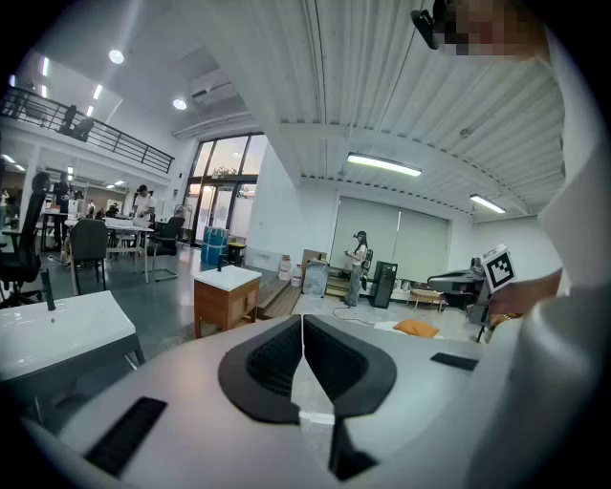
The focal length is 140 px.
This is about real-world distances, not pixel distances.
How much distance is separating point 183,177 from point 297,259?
5535mm

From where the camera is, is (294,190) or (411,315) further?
(294,190)

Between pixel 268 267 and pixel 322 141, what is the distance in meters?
3.12

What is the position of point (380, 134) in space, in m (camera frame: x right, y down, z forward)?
(1.051, -1.543, 1.604)

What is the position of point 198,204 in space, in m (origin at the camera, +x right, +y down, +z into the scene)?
(-3.914, -1.464, 4.449)

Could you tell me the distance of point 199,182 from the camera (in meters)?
4.49

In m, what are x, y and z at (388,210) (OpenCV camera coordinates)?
(2.301, -0.937, 3.637)

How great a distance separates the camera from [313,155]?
2.52 meters

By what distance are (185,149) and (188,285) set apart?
20.497 ft

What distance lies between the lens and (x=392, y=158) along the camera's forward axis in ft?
6.78

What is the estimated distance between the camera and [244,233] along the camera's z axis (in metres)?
4.24

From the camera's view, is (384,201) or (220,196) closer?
(384,201)

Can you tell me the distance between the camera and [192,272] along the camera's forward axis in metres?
2.22

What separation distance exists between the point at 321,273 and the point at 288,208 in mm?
1918

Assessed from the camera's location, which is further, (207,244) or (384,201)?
(384,201)

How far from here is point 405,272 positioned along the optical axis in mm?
3526

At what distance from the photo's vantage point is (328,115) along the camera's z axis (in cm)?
151.2

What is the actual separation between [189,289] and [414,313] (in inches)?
169.54

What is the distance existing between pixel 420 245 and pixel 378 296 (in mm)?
2060

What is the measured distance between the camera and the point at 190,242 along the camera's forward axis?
439.9 cm

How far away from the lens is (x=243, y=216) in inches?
168.41

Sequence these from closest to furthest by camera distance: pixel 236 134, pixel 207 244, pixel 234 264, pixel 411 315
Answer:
pixel 411 315 < pixel 207 244 < pixel 234 264 < pixel 236 134

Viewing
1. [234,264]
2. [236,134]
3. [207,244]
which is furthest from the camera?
[236,134]
